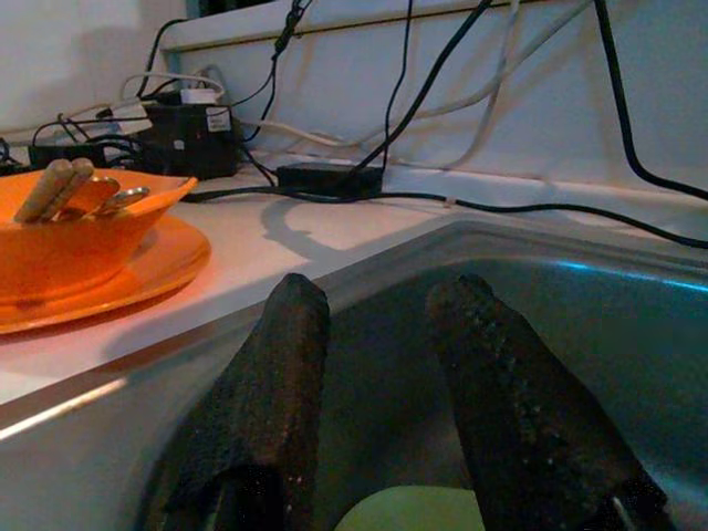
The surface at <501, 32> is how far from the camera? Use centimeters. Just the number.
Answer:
39.1
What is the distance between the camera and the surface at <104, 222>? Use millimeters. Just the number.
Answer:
226
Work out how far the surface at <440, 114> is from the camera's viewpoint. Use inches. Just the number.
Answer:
18.0
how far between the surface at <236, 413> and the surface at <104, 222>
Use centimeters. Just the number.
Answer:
20.3
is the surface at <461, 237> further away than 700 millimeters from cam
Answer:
no
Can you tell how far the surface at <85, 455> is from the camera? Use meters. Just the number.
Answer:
0.153
